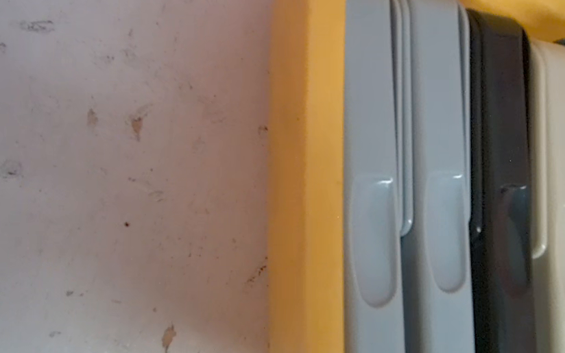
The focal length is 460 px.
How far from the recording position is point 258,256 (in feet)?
0.503

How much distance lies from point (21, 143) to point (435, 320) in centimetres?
12.3

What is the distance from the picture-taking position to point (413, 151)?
0.127 meters

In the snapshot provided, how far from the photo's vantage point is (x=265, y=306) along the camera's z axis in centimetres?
15.4

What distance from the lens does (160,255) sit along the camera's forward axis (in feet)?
0.467

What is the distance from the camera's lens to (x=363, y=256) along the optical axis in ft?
0.379

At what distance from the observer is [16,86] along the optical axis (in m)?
0.131

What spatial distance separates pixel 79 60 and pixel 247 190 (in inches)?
2.36

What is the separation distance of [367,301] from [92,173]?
84 millimetres

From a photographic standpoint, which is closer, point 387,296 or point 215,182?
point 387,296

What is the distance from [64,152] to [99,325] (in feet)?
0.155

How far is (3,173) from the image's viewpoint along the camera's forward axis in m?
0.129

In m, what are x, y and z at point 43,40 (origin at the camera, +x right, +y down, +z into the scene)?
(-0.065, -0.034, 0.133)

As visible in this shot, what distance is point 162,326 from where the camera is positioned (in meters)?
0.142

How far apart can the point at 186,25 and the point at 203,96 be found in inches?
0.81

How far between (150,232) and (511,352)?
0.118 metres

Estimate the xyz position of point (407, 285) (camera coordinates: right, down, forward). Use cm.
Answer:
(3.6, 2.9, 12.7)

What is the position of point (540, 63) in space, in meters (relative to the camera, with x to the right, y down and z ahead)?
(0.085, -0.034, 0.146)

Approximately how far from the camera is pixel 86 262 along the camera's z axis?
5.33 inches

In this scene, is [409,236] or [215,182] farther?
[215,182]
